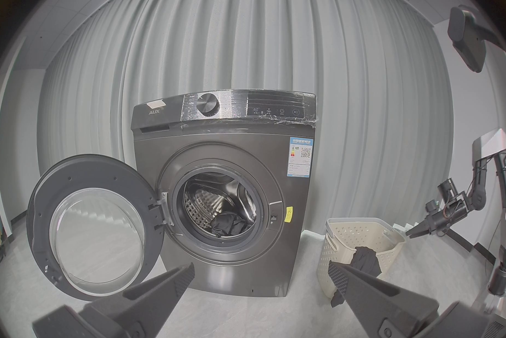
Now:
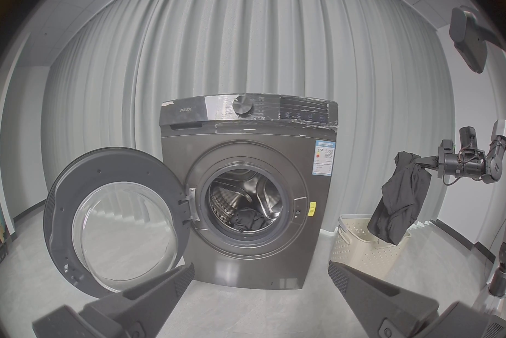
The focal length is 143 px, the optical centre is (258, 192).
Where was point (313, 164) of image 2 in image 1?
[287, 164]
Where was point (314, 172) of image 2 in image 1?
[290, 173]
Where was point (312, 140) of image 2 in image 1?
[286, 138]
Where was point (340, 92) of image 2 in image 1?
[330, 88]
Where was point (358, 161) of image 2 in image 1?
[350, 161]
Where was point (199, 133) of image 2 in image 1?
[167, 135]
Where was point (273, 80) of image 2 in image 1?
[258, 77]
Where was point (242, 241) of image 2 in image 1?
[218, 247]
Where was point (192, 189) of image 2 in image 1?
[165, 193]
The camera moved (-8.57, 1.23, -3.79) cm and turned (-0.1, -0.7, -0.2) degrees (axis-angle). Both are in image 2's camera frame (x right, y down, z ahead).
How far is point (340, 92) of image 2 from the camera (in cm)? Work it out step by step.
Same point in image 1: (330, 88)
Lens distortion: too large to triangulate
Depth by eye ≈ 81.3 cm
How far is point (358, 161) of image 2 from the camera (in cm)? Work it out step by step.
Same point in image 1: (350, 161)
Lens distortion: too large to triangulate
Depth by eye ≈ 97.2 cm
